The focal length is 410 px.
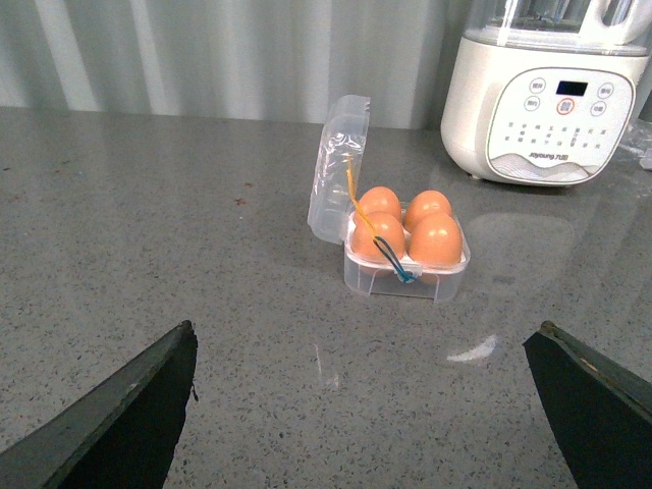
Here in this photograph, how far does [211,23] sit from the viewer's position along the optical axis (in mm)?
670

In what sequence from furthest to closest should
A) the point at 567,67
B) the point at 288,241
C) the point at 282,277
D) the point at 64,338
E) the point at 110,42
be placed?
the point at 110,42
the point at 567,67
the point at 288,241
the point at 282,277
the point at 64,338

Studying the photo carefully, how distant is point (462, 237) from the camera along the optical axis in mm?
326

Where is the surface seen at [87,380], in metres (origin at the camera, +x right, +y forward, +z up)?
(-0.147, 0.248, -0.080)

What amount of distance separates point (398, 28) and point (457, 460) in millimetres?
663

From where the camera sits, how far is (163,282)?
33.1cm

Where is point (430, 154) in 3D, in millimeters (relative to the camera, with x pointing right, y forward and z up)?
(165, 639, 152)

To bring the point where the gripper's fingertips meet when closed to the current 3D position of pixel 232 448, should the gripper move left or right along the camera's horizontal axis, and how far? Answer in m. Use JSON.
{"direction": "left", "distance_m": 0.058}

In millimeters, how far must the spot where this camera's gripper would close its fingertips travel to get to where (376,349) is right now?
187

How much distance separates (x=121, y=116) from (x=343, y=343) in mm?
655

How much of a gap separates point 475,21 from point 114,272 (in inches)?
20.60

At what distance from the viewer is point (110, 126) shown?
677mm

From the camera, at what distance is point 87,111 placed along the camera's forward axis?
0.741 metres

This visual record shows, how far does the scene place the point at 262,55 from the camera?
69.5cm

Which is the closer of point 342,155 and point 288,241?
point 342,155

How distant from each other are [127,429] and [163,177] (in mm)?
485

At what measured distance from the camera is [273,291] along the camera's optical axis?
12.93 inches

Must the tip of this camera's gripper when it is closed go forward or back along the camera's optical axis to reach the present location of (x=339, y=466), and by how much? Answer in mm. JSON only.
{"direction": "forward", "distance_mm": 110}

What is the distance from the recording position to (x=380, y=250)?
0.309 metres

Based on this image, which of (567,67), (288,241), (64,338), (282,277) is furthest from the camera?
(567,67)

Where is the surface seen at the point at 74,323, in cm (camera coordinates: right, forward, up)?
(-17.9, 28.8, -5.2)

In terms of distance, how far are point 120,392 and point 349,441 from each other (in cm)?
17.7

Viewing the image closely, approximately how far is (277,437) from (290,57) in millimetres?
643

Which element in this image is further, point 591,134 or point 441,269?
point 591,134

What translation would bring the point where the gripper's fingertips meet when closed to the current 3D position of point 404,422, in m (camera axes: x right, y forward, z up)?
(0.037, 0.133, -0.078)

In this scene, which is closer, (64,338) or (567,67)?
(64,338)

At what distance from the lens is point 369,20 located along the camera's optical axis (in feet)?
2.181
